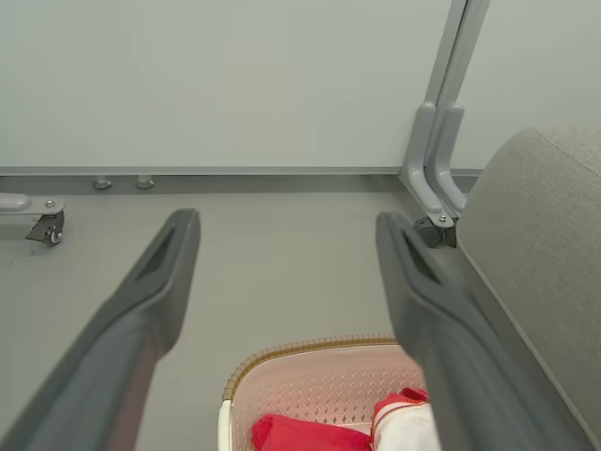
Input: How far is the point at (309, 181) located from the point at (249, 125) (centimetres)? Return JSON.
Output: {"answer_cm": 24.1}
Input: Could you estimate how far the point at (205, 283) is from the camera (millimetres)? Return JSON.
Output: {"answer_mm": 746}
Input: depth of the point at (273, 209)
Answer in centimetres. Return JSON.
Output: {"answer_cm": 94.0}
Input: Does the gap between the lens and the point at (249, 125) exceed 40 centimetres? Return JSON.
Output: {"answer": true}
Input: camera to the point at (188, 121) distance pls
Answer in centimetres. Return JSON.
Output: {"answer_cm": 82.7}
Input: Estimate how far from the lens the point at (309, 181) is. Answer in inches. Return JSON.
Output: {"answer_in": 41.2}
